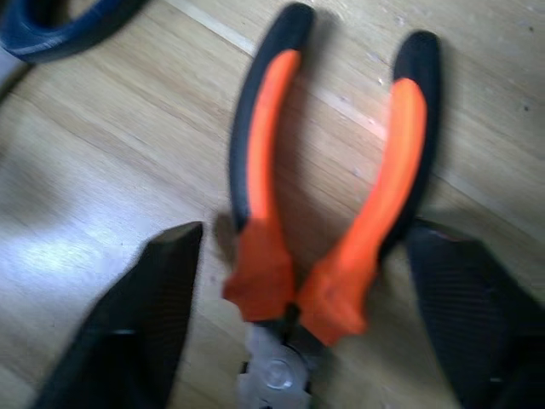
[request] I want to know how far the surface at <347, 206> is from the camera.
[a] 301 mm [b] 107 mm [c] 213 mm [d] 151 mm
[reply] [b] 107 mm
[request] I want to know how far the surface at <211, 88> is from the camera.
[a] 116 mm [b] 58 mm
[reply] [a] 116 mm
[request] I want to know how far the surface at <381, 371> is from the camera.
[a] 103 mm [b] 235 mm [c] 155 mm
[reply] [a] 103 mm
